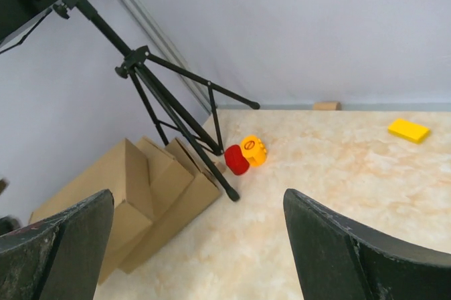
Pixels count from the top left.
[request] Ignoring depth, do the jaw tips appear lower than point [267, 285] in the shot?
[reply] No.
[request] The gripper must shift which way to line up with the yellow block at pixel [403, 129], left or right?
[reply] Right, as far as I can tell.
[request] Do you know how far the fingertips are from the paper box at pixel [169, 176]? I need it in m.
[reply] About 0.379 m straight-line.
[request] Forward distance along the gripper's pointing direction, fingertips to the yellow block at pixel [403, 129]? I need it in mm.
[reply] It's 230 mm.
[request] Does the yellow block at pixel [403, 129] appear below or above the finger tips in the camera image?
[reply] The yellow block at pixel [403, 129] appears above the finger tips in the camera image.
